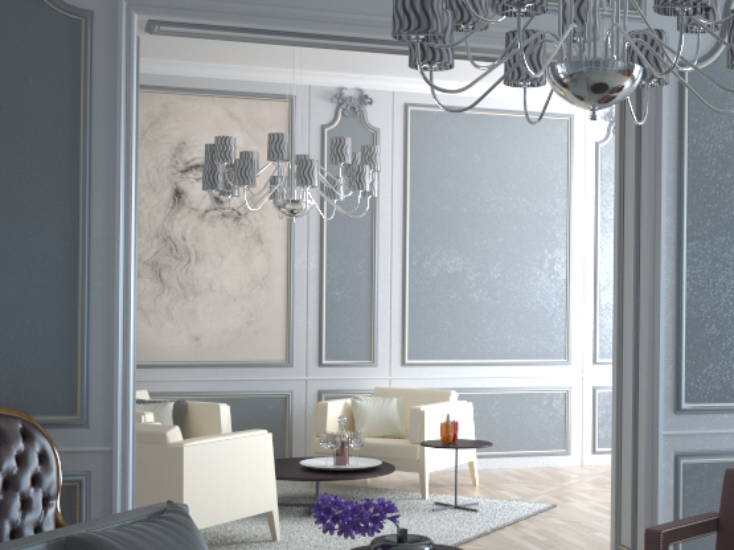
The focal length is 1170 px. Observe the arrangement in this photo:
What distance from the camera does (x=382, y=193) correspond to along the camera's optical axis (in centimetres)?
819

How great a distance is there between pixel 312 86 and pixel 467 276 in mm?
1706

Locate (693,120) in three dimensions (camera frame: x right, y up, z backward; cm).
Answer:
(134, 63, -474)

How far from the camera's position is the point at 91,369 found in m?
4.15

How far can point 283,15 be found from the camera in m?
4.35

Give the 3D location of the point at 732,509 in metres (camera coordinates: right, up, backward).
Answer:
(1.23, -0.79, -3.86)

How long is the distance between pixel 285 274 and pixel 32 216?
394cm

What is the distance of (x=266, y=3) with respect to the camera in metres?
4.33

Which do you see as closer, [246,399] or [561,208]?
[246,399]

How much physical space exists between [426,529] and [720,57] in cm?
279

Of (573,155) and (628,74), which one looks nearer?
(628,74)

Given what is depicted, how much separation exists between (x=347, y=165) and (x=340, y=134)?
1282mm

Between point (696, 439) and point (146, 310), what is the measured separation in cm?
417

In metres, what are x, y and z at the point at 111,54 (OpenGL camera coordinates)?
(-0.88, 0.76, -4.19)

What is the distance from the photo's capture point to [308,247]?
8058 millimetres

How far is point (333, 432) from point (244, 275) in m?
1.27

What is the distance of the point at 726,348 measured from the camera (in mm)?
4758

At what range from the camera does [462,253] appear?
328 inches

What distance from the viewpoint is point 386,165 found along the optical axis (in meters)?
8.20

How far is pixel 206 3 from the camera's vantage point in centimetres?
427

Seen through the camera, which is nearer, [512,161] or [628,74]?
[628,74]

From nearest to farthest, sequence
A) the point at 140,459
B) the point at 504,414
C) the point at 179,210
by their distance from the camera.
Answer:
the point at 140,459
the point at 179,210
the point at 504,414

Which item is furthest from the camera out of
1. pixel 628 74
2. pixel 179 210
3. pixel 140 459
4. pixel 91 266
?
pixel 179 210
